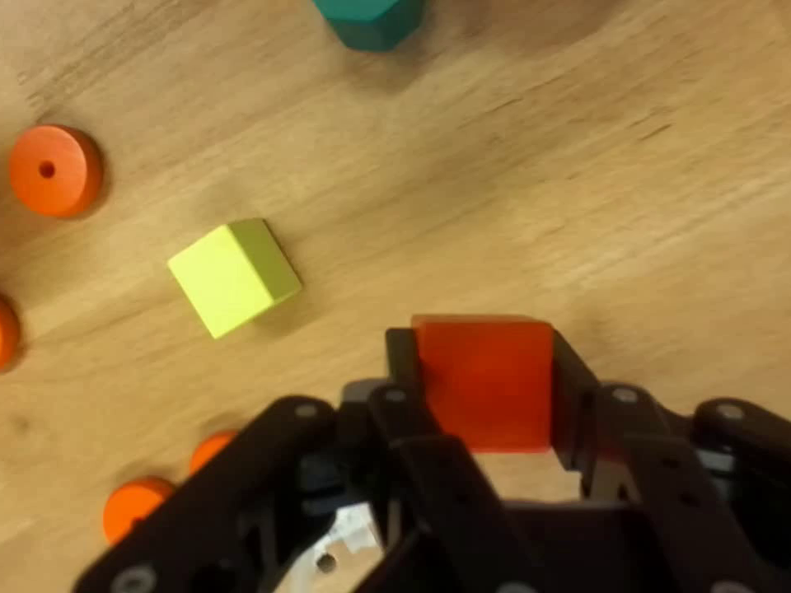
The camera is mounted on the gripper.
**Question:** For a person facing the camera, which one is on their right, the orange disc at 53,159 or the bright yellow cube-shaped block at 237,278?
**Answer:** the orange disc

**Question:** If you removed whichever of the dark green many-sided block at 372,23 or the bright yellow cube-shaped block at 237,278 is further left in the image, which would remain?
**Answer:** the dark green many-sided block

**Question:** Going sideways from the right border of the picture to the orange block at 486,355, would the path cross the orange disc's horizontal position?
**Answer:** no

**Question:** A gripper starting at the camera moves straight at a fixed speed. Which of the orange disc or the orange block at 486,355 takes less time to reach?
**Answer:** the orange block

